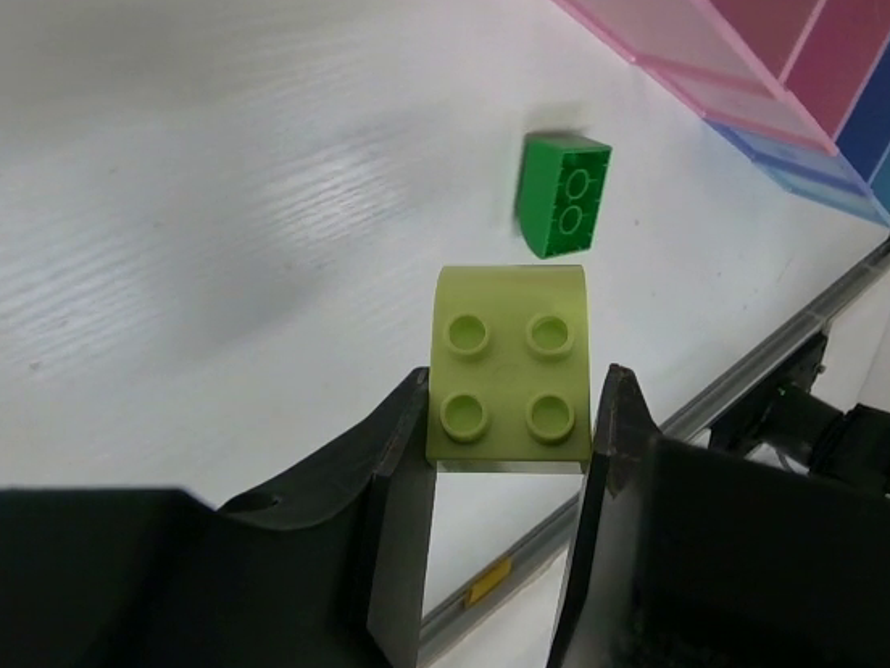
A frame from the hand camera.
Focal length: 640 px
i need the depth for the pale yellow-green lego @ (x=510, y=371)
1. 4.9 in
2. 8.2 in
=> 1
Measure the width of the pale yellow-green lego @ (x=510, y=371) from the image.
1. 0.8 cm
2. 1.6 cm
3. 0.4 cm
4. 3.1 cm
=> 4
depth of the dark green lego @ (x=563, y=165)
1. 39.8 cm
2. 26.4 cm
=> 2
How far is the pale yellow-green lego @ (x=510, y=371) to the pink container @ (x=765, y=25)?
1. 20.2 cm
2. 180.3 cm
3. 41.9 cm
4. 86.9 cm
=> 1
